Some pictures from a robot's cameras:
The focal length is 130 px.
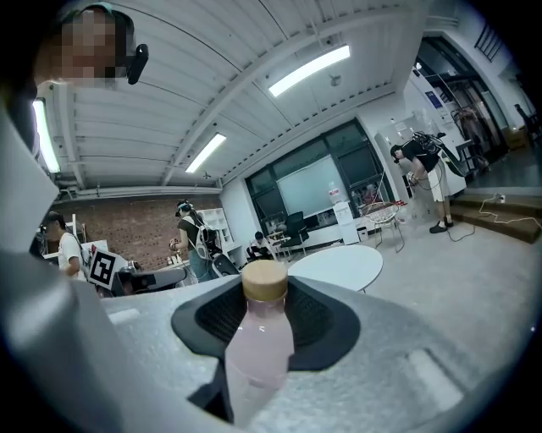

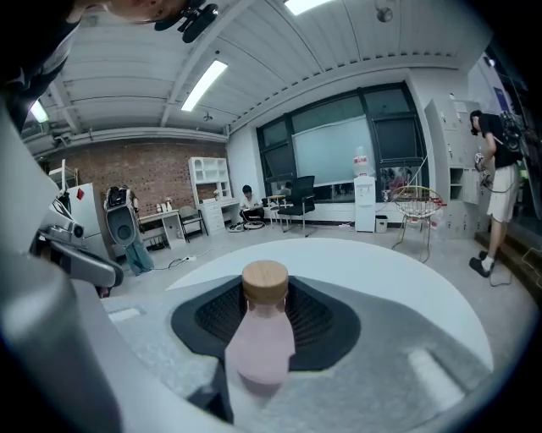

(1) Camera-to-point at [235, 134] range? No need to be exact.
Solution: 3.3 m.
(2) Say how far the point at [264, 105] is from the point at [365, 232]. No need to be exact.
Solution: 3.3 m.
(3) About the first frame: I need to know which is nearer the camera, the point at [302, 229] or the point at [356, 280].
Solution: The point at [356, 280].
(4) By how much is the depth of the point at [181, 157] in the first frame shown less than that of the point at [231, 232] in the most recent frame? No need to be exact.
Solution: 0.7 m.
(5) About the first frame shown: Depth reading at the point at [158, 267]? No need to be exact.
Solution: 2.2 m.
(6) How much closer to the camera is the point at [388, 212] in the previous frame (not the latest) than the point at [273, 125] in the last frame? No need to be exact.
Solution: 0.9 m.
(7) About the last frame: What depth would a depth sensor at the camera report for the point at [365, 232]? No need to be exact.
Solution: 1.7 m.
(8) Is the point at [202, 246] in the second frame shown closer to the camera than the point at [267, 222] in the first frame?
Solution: Yep.
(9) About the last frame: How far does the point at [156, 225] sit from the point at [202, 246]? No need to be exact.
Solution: 1.3 m.
